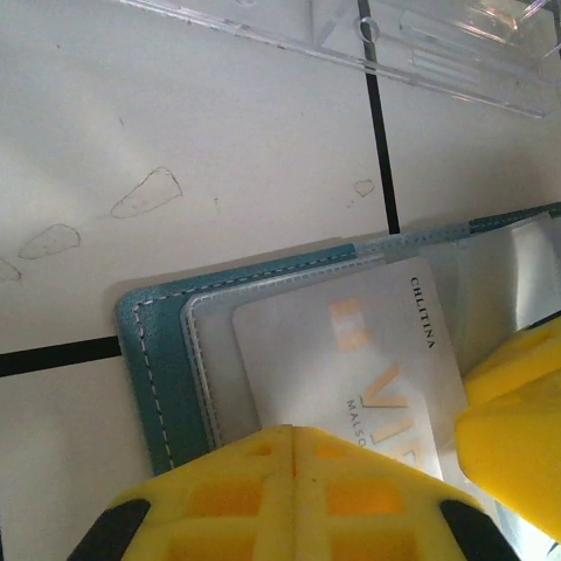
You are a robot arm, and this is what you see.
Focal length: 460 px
| the card lateral position vs fingertips | Right: 1.2 centimeters |
| end effector tip to the holder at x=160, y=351 distance | 3.3 centimeters |
| vertical error from the tool axis to the card, wrist view | Up: 1.0 centimeters |
